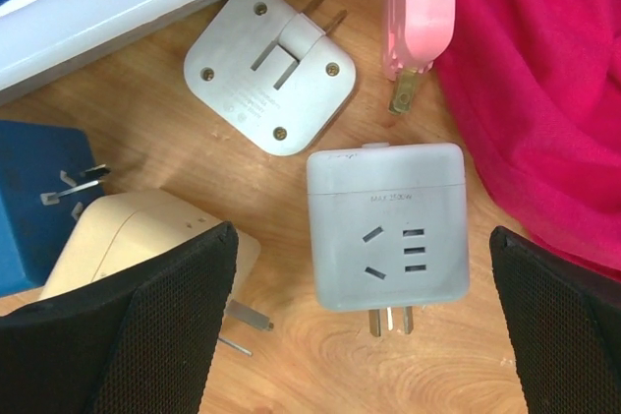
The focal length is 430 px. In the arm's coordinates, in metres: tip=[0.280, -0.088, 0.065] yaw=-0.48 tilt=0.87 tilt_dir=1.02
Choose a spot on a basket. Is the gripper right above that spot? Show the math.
Basket: pixel (126, 11)
Where the gripper would land: (361, 235)
Gap right in the picture ~ -0.058 m
Gap up in the picture ~ 0.057 m
Picture right, in the arm's axes = (cos(yaw), sin(yaw)) = (cos(-0.48), sin(-0.48)) = (0.887, -0.462)
Picture up, in the arm's axes = (-sin(yaw), cos(yaw)) = (0.462, 0.887)
Move = gap right * picture right + gap up * picture up = -0.058 * (0.887, -0.462) + 0.057 * (0.462, 0.887) = (-0.025, 0.077) m
New position = tip + move = (0.280, -0.088) + (-0.025, 0.077) = (0.255, -0.011) m
Distance to move = sqrt((-0.025)**2 + 0.077**2) = 0.081 m
Lined up (within 0.02 m)? 0.081 >= 0.02, so no
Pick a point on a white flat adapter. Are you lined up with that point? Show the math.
White flat adapter: pixel (271, 70)
Where the gripper would land: (361, 235)
Gap right in the picture ~ -0.038 m
Gap up in the picture ~ 0.066 m
Picture right, in the arm's axes = (cos(yaw), sin(yaw)) = (cos(-0.48), sin(-0.48)) = (0.887, -0.462)
Picture up, in the arm's axes = (-sin(yaw), cos(yaw)) = (0.462, 0.887)
Move = gap right * picture right + gap up * picture up = -0.038 * (0.887, -0.462) + 0.066 * (0.462, 0.887) = (-0.003, 0.076) m
New position = tip + move = (0.280, -0.088) + (-0.003, 0.076) = (0.277, -0.012) m
Distance to move = sqrt((-0.003)**2 + 0.076**2) = 0.076 m
Lined up (within 0.02 m)? 0.076 >= 0.02, so no
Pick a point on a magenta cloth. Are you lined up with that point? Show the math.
Magenta cloth: pixel (608, 108)
Where the gripper would land: (361, 235)
Gap right in the picture ~ 0.111 m
Gap up in the picture ~ 0.053 m
Picture right, in the arm's axes = (cos(yaw), sin(yaw)) = (cos(-0.48), sin(-0.48)) = (0.887, -0.462)
Picture up, in the arm's axes = (-sin(yaw), cos(yaw)) = (0.462, 0.887)
Move = gap right * picture right + gap up * picture up = 0.111 * (0.887, -0.462) + 0.053 * (0.462, 0.887) = (0.123, -0.004) m
New position = tip + move = (0.280, -0.088) + (0.123, -0.004) = (0.403, -0.092) m
Distance to move = sqrt(0.123**2 + (-0.004)**2) = 0.123 m
Lined up (within 0.02 m)? 0.123 >= 0.02, so no
